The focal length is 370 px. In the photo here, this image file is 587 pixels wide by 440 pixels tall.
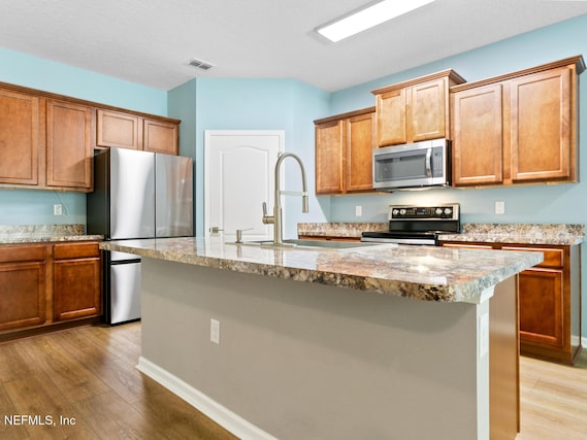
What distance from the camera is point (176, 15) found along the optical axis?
3077mm

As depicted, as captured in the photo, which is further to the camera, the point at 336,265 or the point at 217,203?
the point at 217,203

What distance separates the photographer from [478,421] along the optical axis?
1059 mm

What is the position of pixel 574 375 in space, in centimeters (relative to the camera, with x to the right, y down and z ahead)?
(187, 104, 245)

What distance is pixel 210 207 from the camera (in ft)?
14.5

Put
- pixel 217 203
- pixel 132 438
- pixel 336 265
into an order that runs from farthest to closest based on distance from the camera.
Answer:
pixel 217 203, pixel 132 438, pixel 336 265

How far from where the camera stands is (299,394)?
1.52 m

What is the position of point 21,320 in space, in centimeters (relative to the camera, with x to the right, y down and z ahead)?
(-239, 89, 321)

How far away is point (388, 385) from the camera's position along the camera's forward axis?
4.11 ft

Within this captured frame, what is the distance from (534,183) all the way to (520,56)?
1.27m

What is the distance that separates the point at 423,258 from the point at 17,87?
392cm

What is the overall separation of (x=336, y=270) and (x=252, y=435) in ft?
3.65

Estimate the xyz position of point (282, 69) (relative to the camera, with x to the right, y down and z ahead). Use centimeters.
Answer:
(-13, -173, 422)

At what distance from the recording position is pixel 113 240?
3.67 m

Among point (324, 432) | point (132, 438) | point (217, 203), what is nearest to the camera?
point (324, 432)

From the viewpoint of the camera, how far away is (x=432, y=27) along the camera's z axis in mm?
3254

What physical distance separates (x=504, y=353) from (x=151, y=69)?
4281 mm

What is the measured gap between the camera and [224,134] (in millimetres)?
4405

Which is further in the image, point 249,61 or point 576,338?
point 249,61

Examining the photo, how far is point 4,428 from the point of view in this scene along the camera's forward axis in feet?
6.06

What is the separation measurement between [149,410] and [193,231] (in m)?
2.55

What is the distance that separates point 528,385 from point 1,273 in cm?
408

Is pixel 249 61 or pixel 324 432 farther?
pixel 249 61
